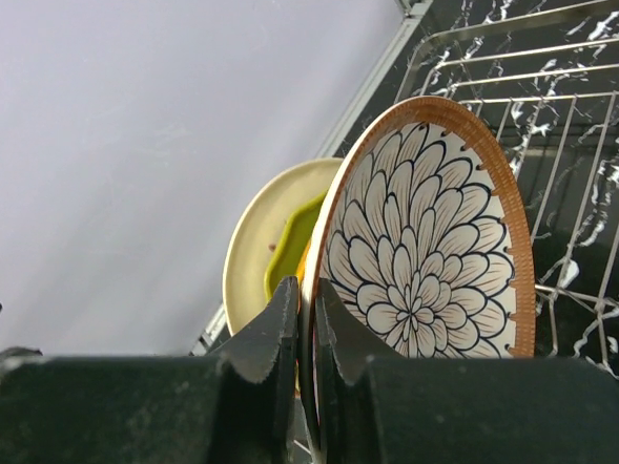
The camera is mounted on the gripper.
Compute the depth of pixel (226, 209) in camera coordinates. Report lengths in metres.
0.634 metres, roughly.
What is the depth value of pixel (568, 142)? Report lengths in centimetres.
Roughly 39.7 centimetres.
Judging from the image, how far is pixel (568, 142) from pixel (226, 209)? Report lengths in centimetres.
Around 45.1 centimetres.
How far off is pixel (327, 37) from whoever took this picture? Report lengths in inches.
I'd say 24.4 inches.
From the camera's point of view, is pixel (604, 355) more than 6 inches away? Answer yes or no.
yes
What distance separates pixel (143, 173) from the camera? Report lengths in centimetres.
The depth is 54.0 centimetres.
